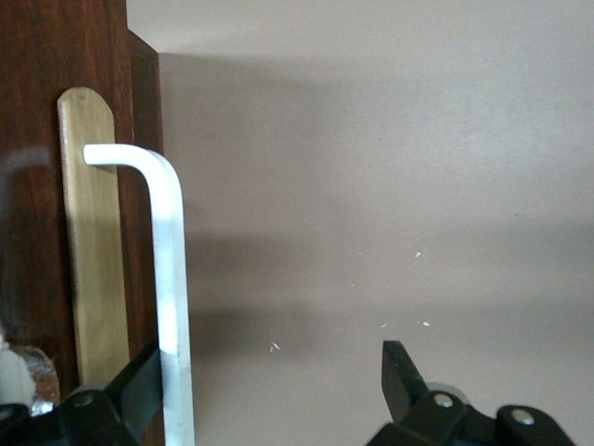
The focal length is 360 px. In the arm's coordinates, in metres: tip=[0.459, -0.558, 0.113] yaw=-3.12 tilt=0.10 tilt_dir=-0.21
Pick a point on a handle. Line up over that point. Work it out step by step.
Handle: at (160, 174)
Where the gripper would land: (301, 295)
Error right in the picture ≈ -0.035 m
Error up in the picture ≈ 0.084 m
Picture right, in the arm's axes = (cos(yaw), sin(yaw)) = (cos(-3.12), sin(-3.12)) = (-1.000, -0.022)
Picture up, in the arm's axes = (-sin(yaw), cos(yaw)) = (0.022, -1.000)
Move = error right × picture right + error up × picture up = -0.035 × (-1.000, -0.022) + 0.084 × (0.022, -1.000) = (0.037, -0.083) m
Goal = tip + move = (0.459, -0.558) + (0.037, -0.083) = (0.496, -0.641) m
Length of the move = √(0.037² + (-0.083)²) = 0.091 m
Lined up before the move (within 0.02 m)? 0.091 ≥ 0.02, so no
